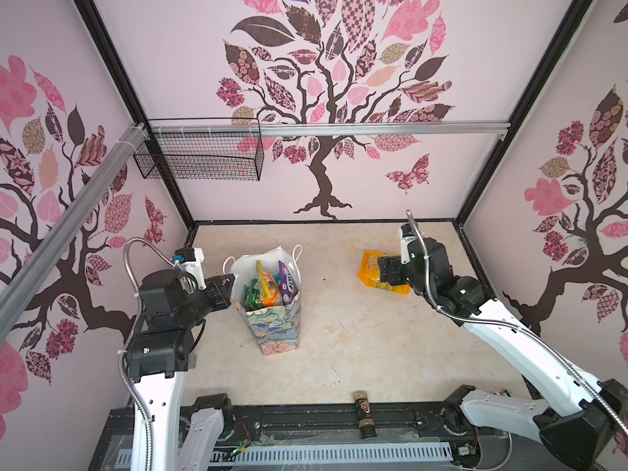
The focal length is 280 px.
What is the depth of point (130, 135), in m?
0.835
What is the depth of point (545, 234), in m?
0.833
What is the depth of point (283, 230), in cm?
121.4
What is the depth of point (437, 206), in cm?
125.8
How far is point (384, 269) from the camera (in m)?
0.684
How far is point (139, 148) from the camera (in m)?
0.851
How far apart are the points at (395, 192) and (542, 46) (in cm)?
59.6
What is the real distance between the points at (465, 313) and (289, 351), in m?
0.552
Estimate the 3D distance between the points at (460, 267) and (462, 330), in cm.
26.8
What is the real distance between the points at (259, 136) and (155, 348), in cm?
71.6
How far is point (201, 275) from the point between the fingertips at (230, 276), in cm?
11.0
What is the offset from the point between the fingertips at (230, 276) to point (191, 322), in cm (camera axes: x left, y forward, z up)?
2.8, -15.7, -6.9
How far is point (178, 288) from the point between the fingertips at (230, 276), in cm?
19.5
